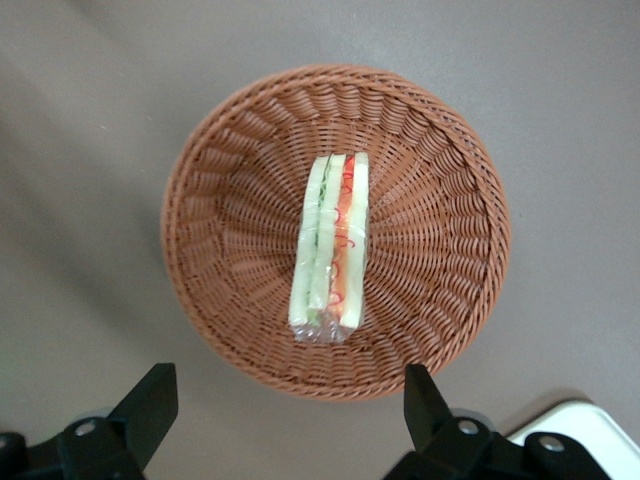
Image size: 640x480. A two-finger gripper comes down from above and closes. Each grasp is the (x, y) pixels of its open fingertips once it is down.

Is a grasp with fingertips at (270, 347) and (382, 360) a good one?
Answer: No

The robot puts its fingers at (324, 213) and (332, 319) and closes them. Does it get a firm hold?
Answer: No

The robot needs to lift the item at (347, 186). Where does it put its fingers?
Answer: [[274, 273], [384, 263]]

